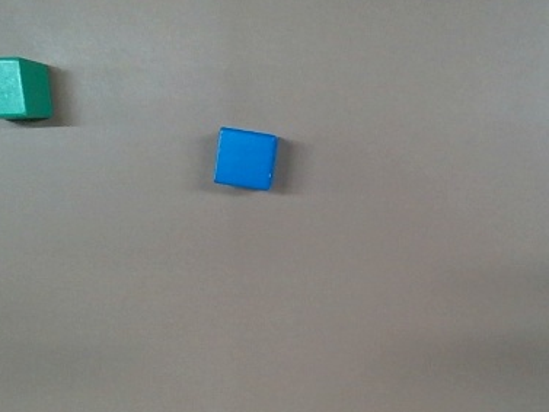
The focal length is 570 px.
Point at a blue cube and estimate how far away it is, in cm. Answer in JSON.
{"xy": [246, 157], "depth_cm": 49.8}
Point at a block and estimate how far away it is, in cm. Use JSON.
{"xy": [10, 88], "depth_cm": 48.9}
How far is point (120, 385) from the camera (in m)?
0.592
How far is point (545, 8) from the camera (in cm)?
51.7
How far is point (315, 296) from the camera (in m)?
0.572
